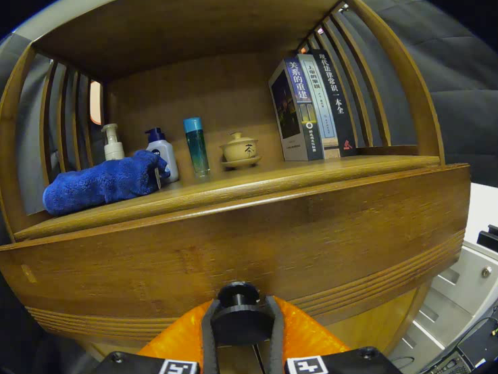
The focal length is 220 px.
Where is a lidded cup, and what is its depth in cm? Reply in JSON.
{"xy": [239, 147], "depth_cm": 42.6}
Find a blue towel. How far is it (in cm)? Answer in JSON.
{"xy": [102, 182], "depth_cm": 22.7}
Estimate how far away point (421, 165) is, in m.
0.181
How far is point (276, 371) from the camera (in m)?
0.064
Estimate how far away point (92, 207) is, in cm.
24.5
